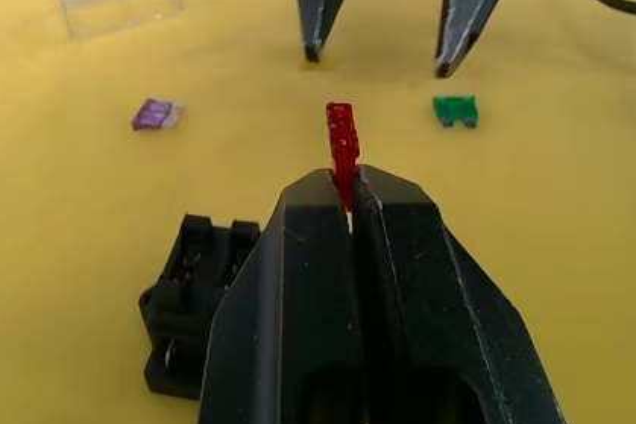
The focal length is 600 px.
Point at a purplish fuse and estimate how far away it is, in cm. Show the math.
Position in the image: (152, 116)
Edges: (135, 115), (179, 115)
Size in the image = 179 - 135 = 44 px
Actual size: about 1.9 cm
Distance from the camera = focal length * actual size / size in the image = 600 * 1.9 / 44 = 25.9 cm
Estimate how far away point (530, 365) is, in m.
0.061
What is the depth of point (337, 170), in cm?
9.2
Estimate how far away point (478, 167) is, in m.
0.233
